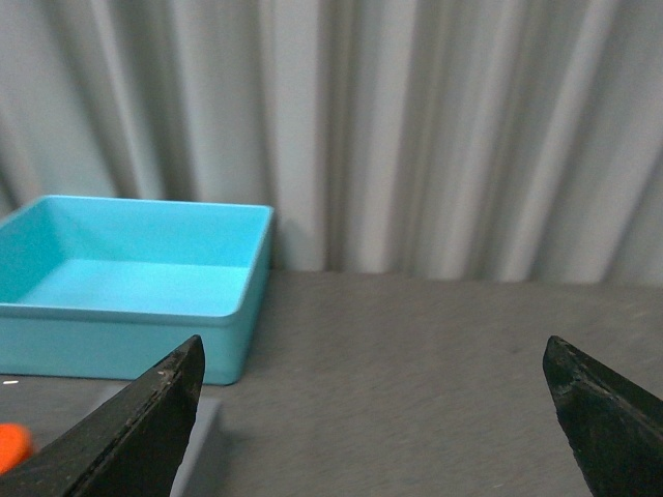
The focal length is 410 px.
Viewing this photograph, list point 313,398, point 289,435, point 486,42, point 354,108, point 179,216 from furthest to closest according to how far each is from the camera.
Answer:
point 179,216
point 354,108
point 486,42
point 313,398
point 289,435

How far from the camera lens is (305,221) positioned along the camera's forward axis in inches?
23.01

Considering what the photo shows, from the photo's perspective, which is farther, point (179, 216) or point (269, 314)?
point (179, 216)

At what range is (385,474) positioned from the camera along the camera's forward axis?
0.352 meters

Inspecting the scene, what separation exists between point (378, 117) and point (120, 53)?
1.028 feet

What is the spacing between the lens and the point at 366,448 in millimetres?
372

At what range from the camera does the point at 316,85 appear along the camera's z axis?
0.486 m

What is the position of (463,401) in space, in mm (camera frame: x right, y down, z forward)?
(135, 153, 423)

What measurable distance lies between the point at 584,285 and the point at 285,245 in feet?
1.522

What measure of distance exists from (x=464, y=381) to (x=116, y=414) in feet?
1.419

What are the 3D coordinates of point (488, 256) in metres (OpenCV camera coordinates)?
(0.244, 0.004, 0.642)

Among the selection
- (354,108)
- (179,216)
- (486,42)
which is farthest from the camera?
(179,216)

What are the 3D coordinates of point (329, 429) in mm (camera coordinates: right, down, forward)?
(-2, 166, 388)

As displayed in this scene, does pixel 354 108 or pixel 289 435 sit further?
pixel 354 108

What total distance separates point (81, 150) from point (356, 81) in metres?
0.371

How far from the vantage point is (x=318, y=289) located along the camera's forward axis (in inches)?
22.88

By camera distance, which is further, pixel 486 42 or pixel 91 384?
pixel 486 42

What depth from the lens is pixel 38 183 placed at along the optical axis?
56.1cm

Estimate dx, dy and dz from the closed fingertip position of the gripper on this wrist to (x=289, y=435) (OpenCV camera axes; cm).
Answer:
(-4.7, 14.6, 27.9)

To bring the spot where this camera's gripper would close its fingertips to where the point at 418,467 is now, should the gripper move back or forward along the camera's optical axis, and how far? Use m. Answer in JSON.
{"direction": "forward", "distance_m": 0.258}

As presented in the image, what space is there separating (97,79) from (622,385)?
2.004ft

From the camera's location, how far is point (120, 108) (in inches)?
20.28

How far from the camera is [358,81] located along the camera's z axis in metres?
0.517

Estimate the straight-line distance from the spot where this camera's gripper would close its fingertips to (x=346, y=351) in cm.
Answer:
38.7

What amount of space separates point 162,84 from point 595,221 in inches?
24.56

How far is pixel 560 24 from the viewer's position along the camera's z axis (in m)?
0.473

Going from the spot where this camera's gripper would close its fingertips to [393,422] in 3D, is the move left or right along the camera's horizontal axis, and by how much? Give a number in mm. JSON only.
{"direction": "right", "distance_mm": 51}
